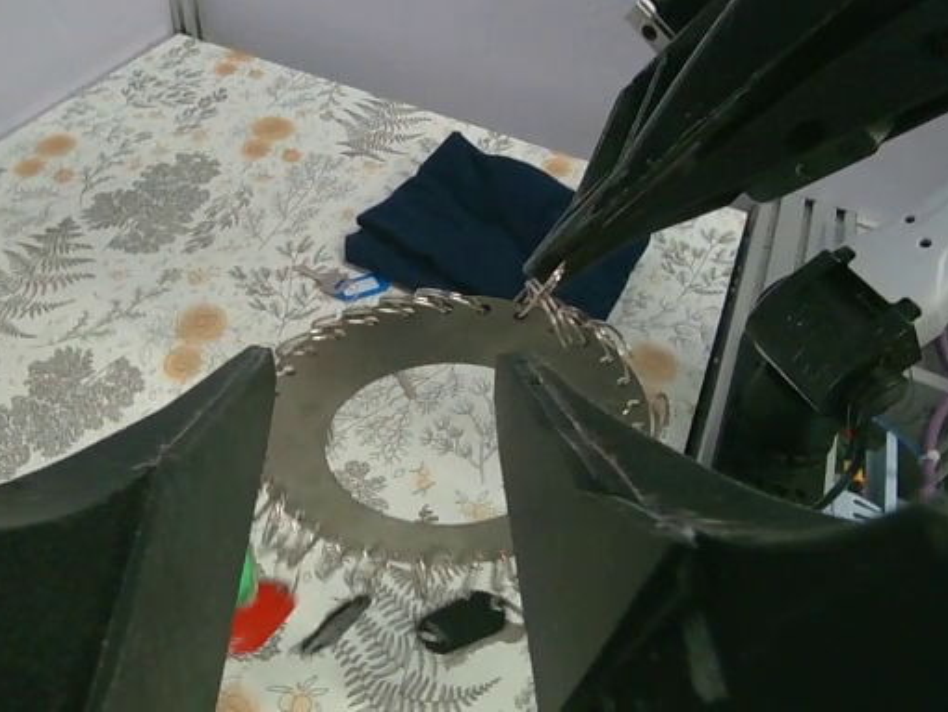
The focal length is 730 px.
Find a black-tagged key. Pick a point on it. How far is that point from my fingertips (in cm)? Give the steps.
Where the fingertips would meet: pixel (380, 366), depth ≈ 14.9 cm
Black-tagged key: pixel (474, 618), depth ≈ 41.7 cm
Ahead = object depth − fingertip depth = 41.7 − 14.9 = 26.8 cm
Right of the fingertips ≈ 4.8 cm
Down from the fingertips ≈ 18.0 cm
Straight-line distance = √(ahead² + right² + down²) = √(26.8² + 4.8² + 18.0²) = 32.6 cm
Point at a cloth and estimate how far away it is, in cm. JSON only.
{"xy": [461, 227], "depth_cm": 63.1}
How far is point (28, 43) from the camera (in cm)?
75.7
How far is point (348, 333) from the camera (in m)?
0.201
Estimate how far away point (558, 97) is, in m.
0.787
